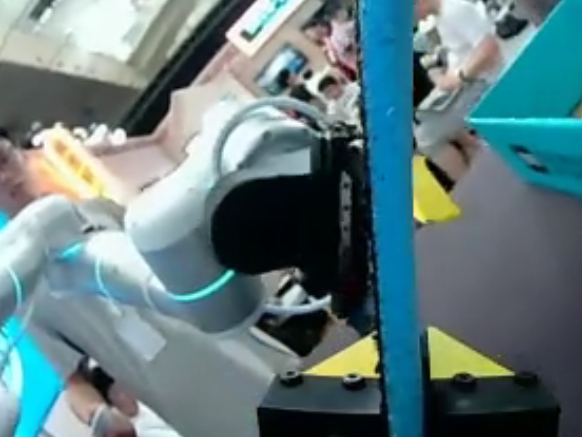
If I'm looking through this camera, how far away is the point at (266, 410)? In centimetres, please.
I'd say 7.9 cm.
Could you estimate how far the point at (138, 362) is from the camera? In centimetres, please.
Its depth is about 88.9 cm.
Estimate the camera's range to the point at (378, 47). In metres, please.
Close to 0.062 m.
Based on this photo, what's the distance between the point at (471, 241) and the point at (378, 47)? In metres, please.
About 0.654 m.
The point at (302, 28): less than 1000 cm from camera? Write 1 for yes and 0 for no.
1
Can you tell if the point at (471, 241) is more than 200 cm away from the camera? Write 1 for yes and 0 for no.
0
